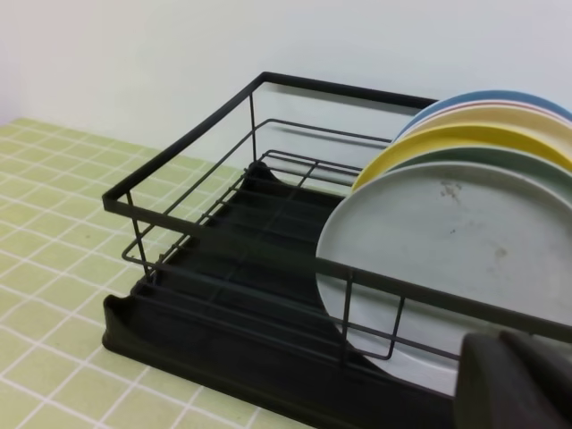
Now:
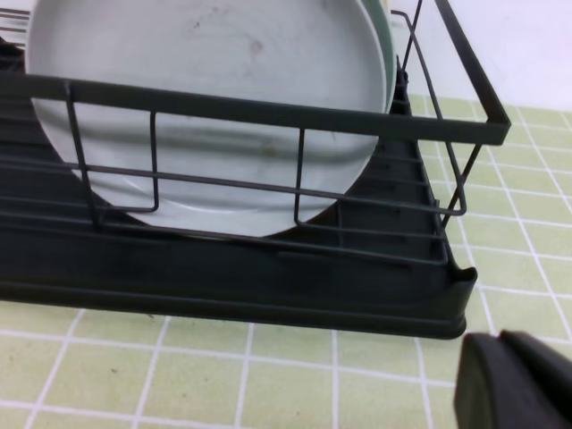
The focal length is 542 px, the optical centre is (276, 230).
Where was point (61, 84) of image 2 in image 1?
[347, 271]
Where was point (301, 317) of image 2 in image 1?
out of view
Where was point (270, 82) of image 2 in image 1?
[508, 281]
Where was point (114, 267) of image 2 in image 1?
[348, 400]
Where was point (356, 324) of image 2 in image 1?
out of view
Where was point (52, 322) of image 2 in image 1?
out of view
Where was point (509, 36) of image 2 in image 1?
out of view
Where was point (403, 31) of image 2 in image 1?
out of view
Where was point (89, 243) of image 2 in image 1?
[331, 373]
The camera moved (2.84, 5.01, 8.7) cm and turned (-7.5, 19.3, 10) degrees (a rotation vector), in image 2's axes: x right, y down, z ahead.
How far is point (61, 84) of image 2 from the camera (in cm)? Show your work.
Same point in image 1: (347, 271)
Lens distortion: small
With the camera's turn undone = (347, 271) rotated by (7.5, -19.3, -10) degrees = (163, 203)
Parallax in y = 203 - 84 = 119 px
Pixels from centre = 203 - 230 = -27 px
Depth = (focal length * move down - pixels from centre * move ahead) / parallax = (542 * 5.01 - (-27) * 8.7) / 119 = (2715.42 - (-234.9)) / 119 = 2950.32 / 119 = 24.8 cm
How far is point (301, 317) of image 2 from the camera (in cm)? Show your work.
Same point in image 1: out of view, so can't triangulate
Estimated depth: about 32.0 cm
